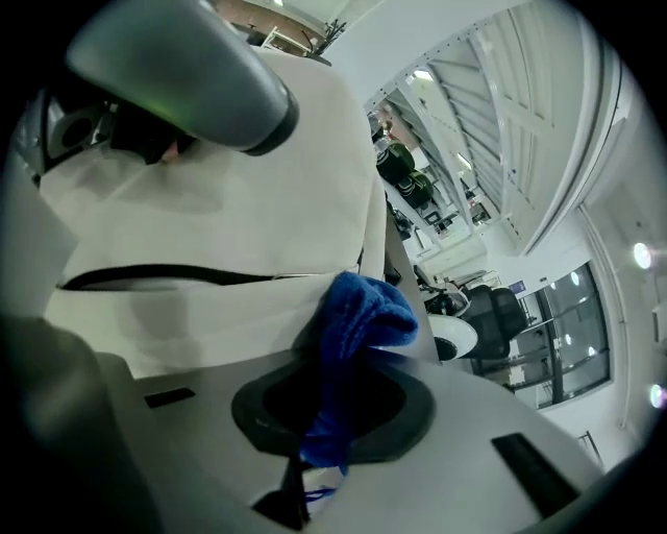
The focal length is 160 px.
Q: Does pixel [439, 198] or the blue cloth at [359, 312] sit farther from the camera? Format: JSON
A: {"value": "pixel [439, 198]"}
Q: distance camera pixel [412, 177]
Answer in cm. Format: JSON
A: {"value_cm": 106}
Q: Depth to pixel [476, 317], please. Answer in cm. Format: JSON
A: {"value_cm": 79}
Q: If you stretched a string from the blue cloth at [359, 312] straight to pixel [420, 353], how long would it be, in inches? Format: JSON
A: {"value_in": 13}
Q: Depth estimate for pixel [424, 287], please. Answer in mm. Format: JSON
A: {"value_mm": 866}
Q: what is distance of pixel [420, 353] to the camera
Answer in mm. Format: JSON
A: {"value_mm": 323}
